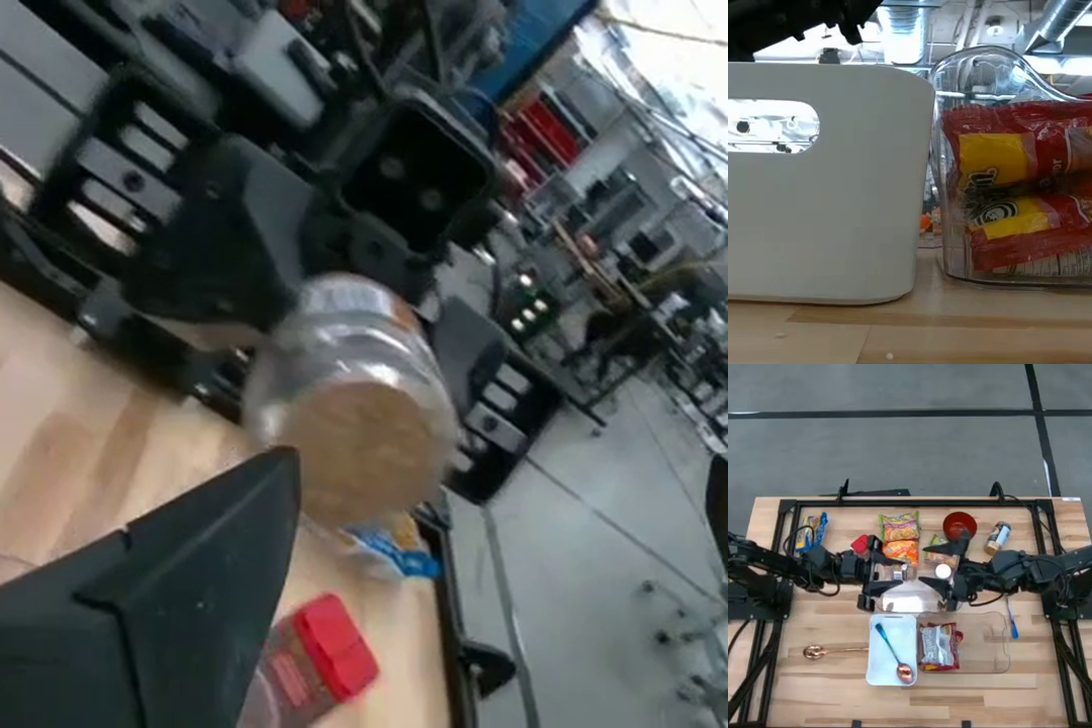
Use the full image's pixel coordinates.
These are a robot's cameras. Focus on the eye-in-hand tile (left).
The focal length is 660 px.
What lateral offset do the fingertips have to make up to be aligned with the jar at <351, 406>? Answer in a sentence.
The left/right gap between the gripper fingers and the jar at <351, 406> measures 2.8 centimetres left.
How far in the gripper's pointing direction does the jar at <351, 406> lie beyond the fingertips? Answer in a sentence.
Measured along the approach axis, the fingertips are short of the jar at <351, 406> by 1.1 centimetres.
